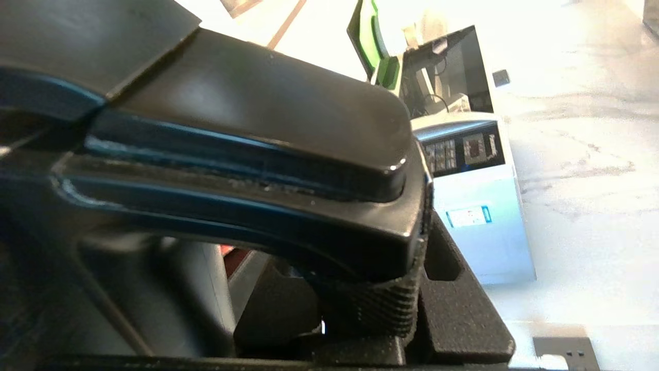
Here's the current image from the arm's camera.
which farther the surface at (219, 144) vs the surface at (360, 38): The surface at (360, 38)
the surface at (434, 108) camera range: 0.64 m
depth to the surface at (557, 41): 1.06 m
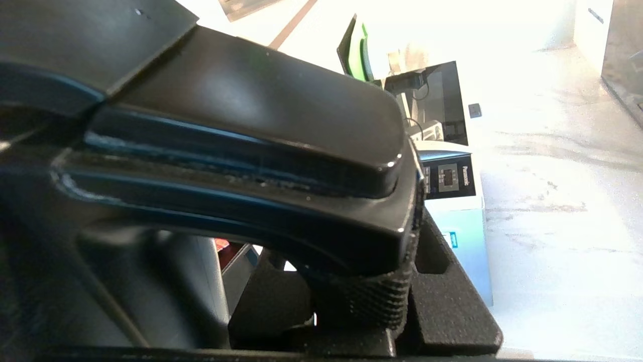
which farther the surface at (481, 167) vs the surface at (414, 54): The surface at (414, 54)
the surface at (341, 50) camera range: 0.80 m
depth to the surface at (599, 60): 1.00 m
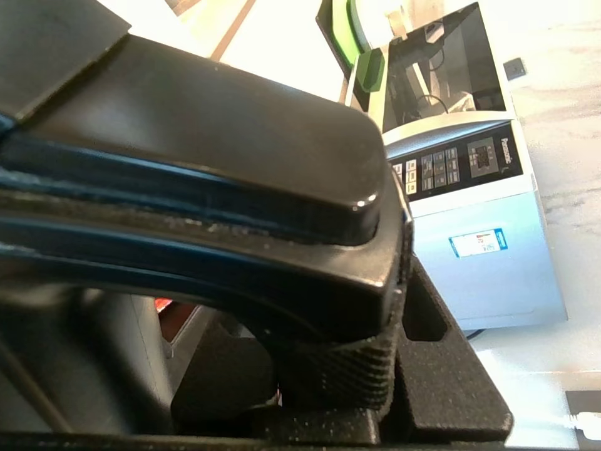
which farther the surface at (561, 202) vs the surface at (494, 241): The surface at (561, 202)
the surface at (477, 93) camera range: 0.58 m
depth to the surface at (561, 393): 0.63 m
